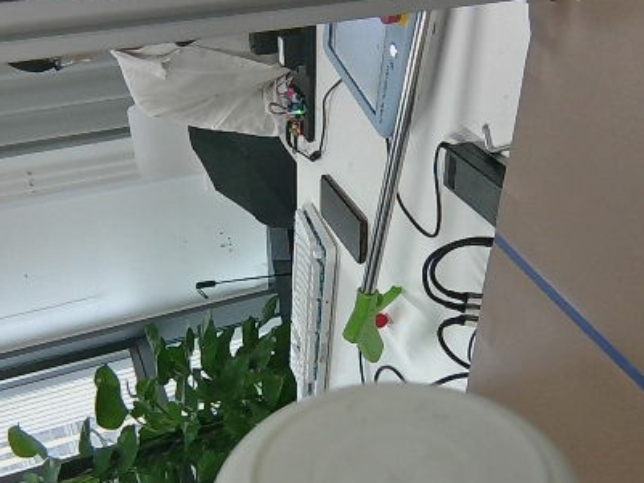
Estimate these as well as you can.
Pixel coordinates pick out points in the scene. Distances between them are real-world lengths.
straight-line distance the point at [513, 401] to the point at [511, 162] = 0.22 metres.
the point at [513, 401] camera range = 0.65 metres.
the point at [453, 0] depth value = 0.44 metres.
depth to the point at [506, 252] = 0.61 metres.
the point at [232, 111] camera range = 1.56 metres.
